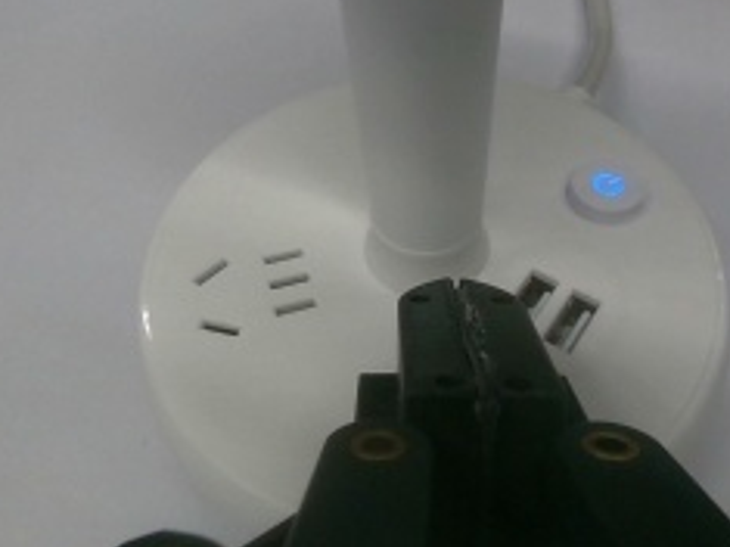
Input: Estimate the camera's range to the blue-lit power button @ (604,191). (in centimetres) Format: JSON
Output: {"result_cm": 13.7}
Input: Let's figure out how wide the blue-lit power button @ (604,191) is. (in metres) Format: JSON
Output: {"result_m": 0.015}
